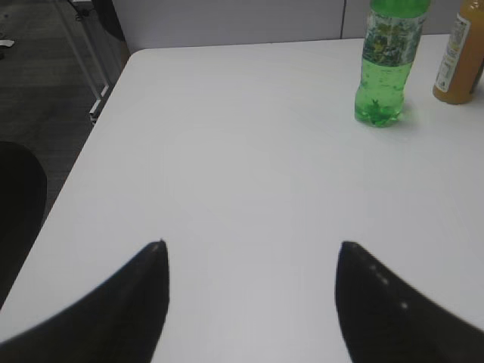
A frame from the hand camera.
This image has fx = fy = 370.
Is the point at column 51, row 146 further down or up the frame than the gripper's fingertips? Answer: Up.
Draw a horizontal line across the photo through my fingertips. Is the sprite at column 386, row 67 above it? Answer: Yes.
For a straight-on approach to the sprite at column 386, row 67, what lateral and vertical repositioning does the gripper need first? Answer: Right 15.0 cm, up 3.6 cm.
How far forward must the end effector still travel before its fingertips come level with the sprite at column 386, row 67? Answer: 31.7 cm.
